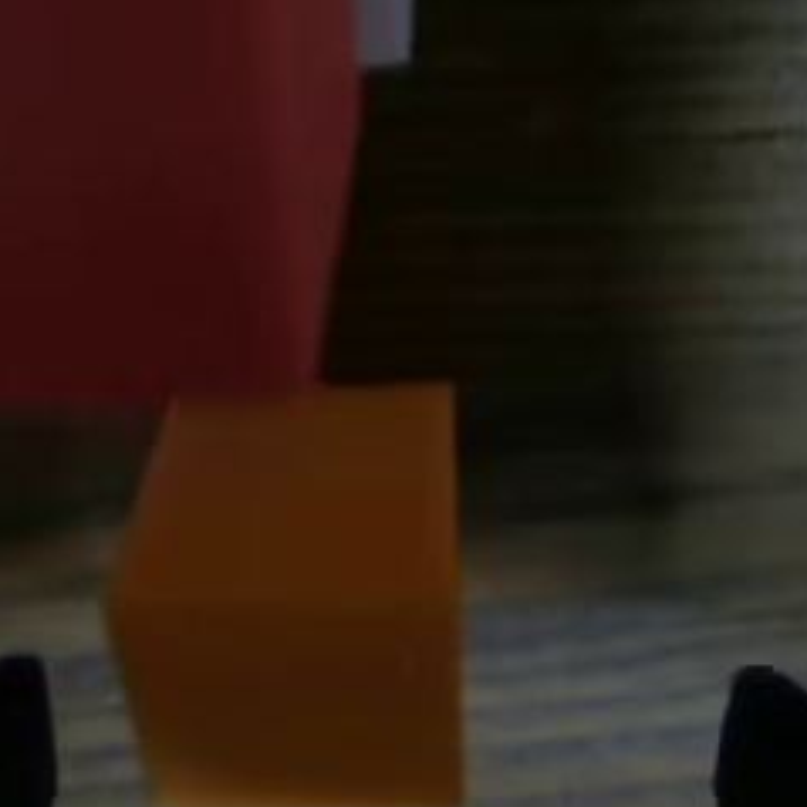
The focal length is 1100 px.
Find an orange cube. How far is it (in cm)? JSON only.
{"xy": [285, 589], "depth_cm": 7.8}
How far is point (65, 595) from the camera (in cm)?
11.3
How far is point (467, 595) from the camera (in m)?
0.110
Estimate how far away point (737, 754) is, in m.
0.090
